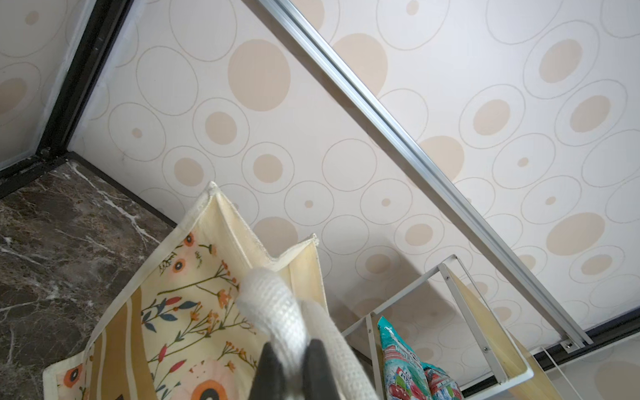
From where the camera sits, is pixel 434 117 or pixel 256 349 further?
pixel 434 117

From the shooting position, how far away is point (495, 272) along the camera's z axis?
0.69 meters

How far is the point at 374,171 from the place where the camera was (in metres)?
0.56

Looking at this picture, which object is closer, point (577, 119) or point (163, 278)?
point (163, 278)

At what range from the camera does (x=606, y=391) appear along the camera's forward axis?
729 millimetres

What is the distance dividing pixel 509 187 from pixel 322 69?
0.42m

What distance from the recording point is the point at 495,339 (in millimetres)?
393

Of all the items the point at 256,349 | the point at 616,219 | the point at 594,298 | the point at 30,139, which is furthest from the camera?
the point at 594,298

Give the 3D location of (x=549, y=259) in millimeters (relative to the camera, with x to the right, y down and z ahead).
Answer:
(502, 124, 676)

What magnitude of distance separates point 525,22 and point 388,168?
10.99 inches

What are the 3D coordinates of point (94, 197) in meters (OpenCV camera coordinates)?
(-0.390, -0.003, 0.442)

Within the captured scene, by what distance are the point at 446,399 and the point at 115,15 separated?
2.645 ft

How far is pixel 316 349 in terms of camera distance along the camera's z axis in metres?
0.09

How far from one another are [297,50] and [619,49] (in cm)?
49.0

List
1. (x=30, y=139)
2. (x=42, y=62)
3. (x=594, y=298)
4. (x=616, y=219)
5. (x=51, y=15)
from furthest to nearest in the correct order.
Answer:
(x=594, y=298)
(x=616, y=219)
(x=30, y=139)
(x=42, y=62)
(x=51, y=15)

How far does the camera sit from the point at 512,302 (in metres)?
0.74

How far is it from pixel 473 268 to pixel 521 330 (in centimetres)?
26.4

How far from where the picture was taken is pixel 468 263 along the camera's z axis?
68.0cm

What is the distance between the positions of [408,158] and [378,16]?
213 mm

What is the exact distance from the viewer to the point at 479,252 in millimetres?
664

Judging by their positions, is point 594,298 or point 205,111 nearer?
point 205,111

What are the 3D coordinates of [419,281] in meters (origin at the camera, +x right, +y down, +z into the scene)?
(0.181, 0.141, 0.542)

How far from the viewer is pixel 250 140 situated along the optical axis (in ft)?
1.68
